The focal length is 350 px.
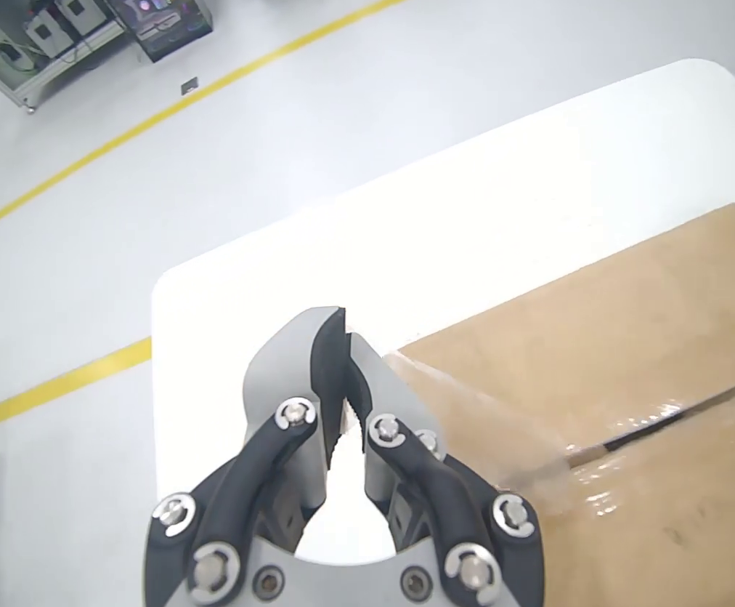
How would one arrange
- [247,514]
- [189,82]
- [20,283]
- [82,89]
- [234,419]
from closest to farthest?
[247,514] → [234,419] → [20,283] → [189,82] → [82,89]

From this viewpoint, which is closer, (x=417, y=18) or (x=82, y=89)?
(x=417, y=18)

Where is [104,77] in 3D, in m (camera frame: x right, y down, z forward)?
(-1.840, -1.595, 2.346)

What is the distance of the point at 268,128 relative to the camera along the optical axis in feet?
5.458

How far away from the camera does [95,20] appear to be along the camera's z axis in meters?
2.235

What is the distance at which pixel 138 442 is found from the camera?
1149mm

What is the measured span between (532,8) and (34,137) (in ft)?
10.341

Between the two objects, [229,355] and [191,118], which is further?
[191,118]

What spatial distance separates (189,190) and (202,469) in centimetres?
153.2

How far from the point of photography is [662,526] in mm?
197

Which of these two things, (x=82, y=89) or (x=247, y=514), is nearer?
(x=247, y=514)

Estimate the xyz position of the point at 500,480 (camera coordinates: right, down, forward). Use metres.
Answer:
(0.088, 0.116, 0.221)

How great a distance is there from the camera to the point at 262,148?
1611mm

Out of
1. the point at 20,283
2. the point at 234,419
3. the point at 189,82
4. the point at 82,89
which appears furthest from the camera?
the point at 82,89

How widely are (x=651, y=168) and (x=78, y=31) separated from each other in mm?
3390

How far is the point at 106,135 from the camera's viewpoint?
6.605ft

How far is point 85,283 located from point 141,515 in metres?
1.114

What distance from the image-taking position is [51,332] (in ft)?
4.825

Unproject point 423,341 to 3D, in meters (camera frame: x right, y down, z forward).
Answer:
(0.045, 0.031, 0.282)

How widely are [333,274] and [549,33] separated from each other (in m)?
1.679

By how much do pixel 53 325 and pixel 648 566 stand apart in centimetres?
210.0

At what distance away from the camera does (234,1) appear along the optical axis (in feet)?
7.549

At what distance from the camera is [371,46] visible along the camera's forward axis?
173.4cm
